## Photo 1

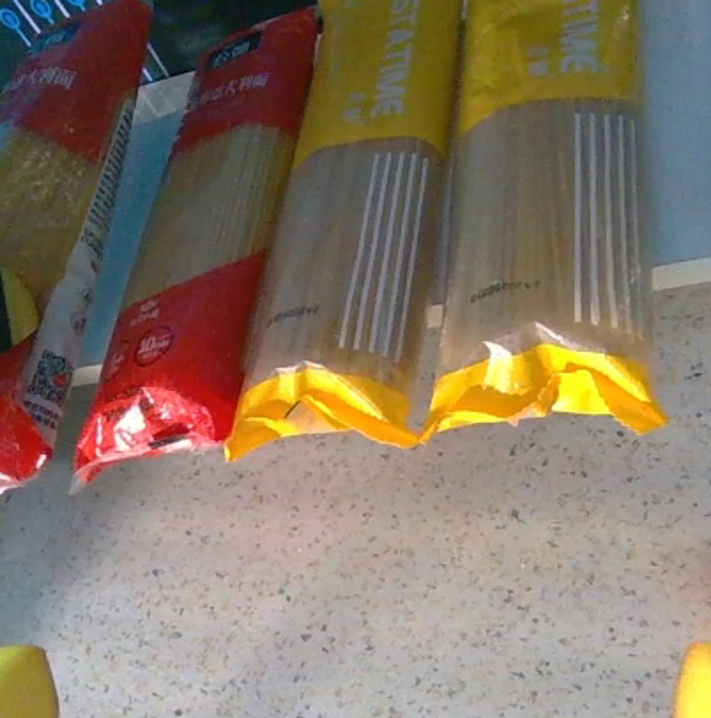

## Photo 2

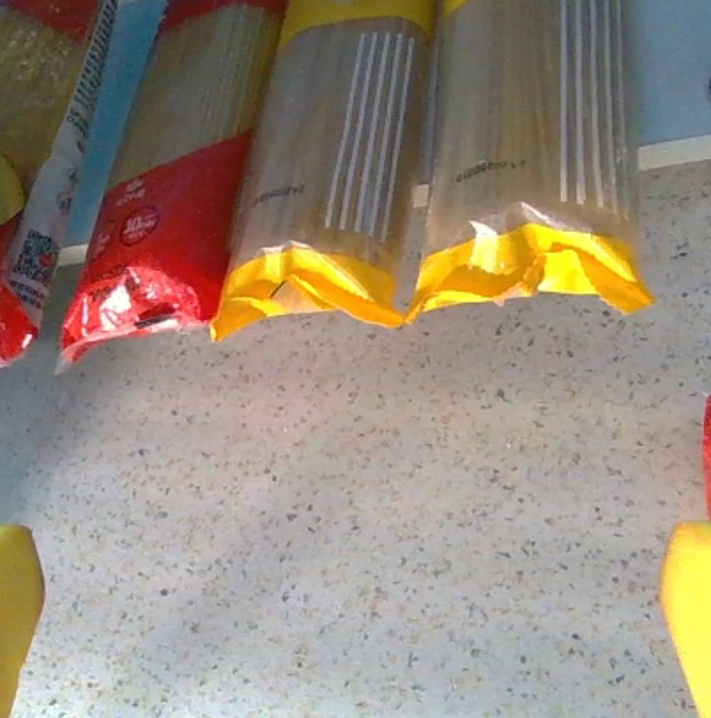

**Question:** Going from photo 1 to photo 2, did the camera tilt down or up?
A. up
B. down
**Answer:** B

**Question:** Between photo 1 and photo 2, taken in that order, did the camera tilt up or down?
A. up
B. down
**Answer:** B

